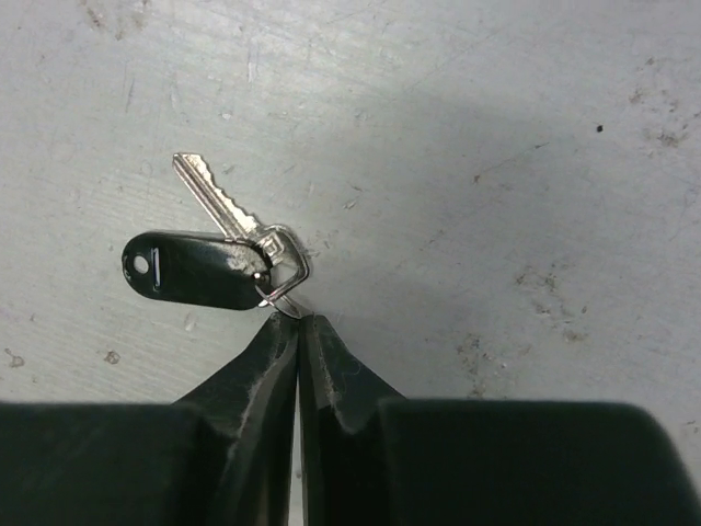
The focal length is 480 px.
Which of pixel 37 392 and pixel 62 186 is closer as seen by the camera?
pixel 62 186

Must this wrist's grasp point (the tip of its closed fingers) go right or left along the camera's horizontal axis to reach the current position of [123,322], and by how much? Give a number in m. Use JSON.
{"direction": "left", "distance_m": 0.059}

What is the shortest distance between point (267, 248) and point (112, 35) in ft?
0.247

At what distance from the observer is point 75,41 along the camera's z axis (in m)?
0.129

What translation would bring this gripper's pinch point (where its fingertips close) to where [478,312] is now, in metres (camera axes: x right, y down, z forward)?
(0.056, -0.003, 0.001)

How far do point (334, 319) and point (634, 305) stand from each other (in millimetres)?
89

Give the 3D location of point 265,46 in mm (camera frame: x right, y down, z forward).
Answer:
(-23, -60, 129)

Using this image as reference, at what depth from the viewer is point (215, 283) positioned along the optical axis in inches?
5.74

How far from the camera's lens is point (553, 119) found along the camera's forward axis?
0.134 metres

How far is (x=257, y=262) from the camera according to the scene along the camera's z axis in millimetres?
145

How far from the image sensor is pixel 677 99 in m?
0.132

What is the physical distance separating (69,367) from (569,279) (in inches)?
6.54

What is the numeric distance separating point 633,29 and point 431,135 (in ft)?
0.184

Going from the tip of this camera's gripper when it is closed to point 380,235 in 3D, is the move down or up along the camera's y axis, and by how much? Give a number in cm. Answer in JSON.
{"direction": "up", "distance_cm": 2.6}

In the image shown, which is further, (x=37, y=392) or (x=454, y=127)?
(x=37, y=392)

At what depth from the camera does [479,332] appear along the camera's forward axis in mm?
151

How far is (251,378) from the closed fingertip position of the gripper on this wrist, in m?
0.060

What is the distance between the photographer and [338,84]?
0.432ft

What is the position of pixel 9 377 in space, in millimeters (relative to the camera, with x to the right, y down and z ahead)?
(-123, 41, 160)

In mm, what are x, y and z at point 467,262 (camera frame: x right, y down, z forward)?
(34, 0, 145)

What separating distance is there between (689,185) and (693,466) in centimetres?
9.2

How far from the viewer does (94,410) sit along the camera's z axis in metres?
0.032

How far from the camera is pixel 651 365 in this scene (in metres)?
0.153
